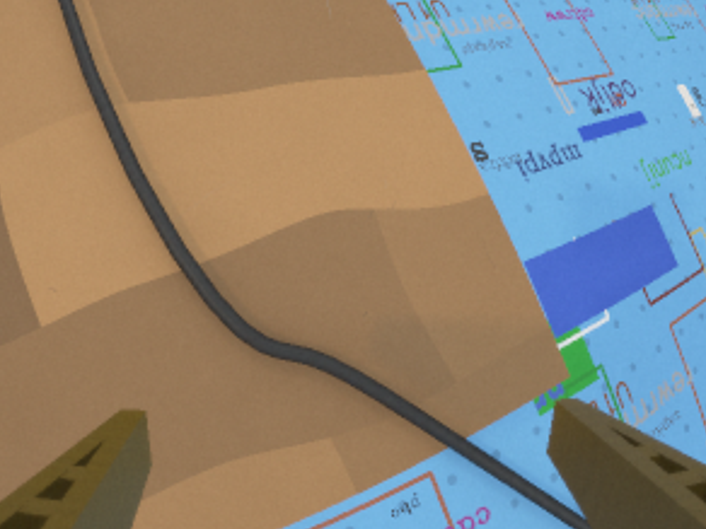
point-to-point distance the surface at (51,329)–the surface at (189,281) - 4.3 cm
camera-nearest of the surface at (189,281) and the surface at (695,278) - the surface at (189,281)
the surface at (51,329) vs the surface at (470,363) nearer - the surface at (51,329)
